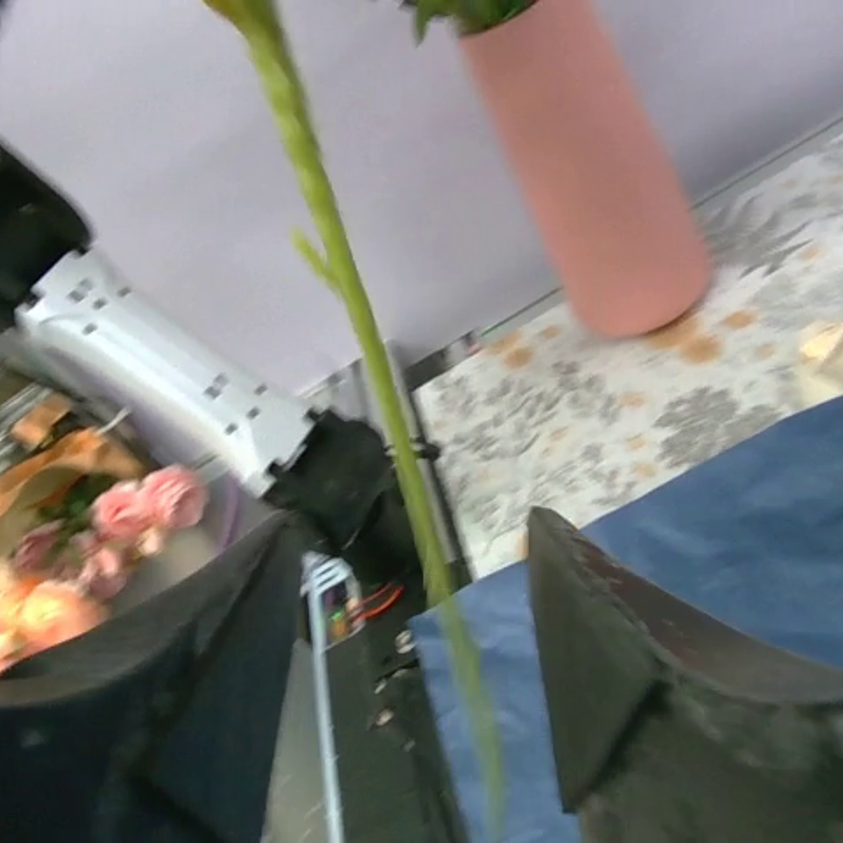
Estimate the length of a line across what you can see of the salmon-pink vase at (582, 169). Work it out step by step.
Real size: about 10.4 cm
Edge pixels: (526, 194), (657, 138)
Apparent size = sqrt((657 - 526)^2 + (194 - 138)^2) = 142 px
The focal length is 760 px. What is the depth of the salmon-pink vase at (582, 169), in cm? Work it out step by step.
Distance = focal length * real size / apparent size = 760 * 10.4 / 142 = 55.7 cm
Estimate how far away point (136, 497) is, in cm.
76.9
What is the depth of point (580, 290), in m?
0.627
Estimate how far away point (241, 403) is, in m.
0.503
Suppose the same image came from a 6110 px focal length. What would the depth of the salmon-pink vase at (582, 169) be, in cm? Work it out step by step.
Distance = focal length * real size / apparent size = 6110 * 10.4 / 142 = 447.5 cm
